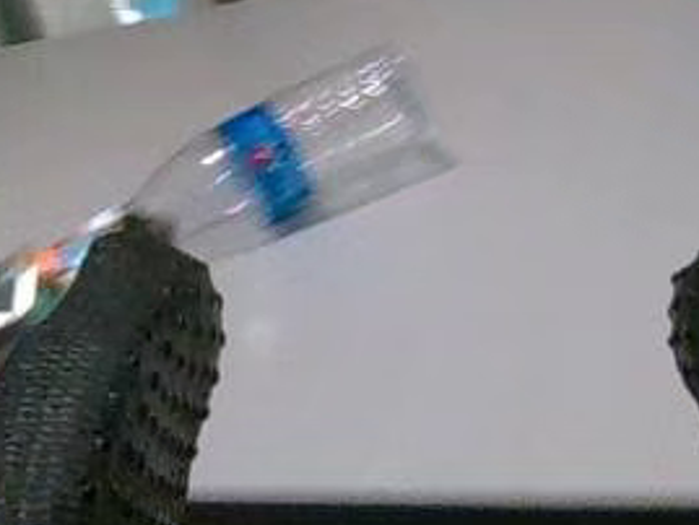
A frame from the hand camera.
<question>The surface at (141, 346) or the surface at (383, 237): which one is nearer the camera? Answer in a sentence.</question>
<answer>I'd say the surface at (141, 346).</answer>
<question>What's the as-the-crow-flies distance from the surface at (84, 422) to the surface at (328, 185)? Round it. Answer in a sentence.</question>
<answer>The distance is about 36 centimeters.</answer>
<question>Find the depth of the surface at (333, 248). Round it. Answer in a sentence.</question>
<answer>Its depth is about 39 centimeters.</answer>
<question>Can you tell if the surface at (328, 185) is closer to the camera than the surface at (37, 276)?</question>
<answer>no</answer>
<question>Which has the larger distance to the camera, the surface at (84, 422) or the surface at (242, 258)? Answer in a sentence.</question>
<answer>The surface at (242, 258) is deeper.</answer>
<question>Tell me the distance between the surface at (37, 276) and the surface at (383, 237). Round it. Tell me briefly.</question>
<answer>About 12 centimeters apart.</answer>
